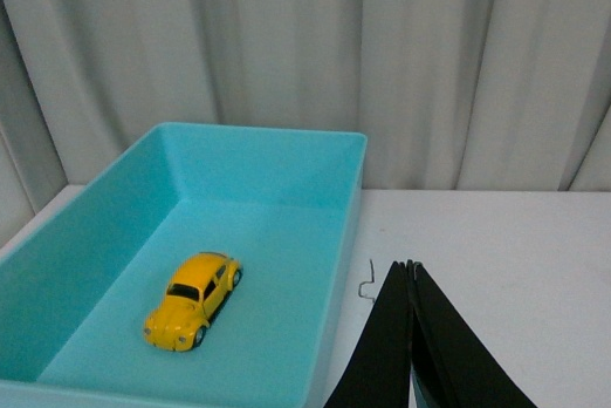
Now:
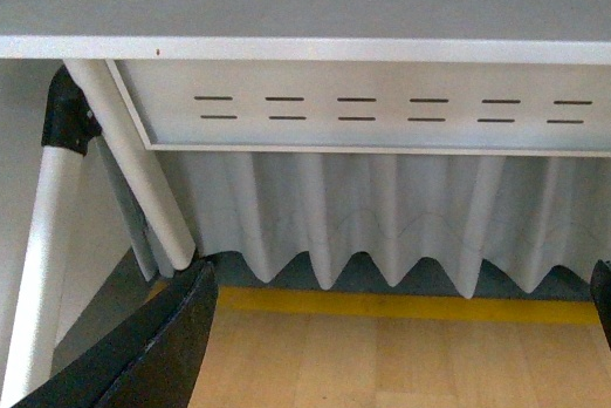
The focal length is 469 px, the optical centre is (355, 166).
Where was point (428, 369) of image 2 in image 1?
hidden
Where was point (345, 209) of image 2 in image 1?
hidden
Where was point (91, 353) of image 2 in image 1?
on the gripper
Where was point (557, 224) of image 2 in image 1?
hidden
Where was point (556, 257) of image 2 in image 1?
hidden
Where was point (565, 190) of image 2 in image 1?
hidden
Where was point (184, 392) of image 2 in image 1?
on the gripper
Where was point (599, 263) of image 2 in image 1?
on the gripper
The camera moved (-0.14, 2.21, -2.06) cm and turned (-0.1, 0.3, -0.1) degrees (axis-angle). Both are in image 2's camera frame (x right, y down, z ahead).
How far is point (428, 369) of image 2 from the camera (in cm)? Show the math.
Match in image 1: hidden, so can't triangulate
Estimated depth: about 69.1 cm
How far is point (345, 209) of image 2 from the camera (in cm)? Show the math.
Match in image 1: hidden, so can't triangulate
Estimated depth: about 74.1 cm
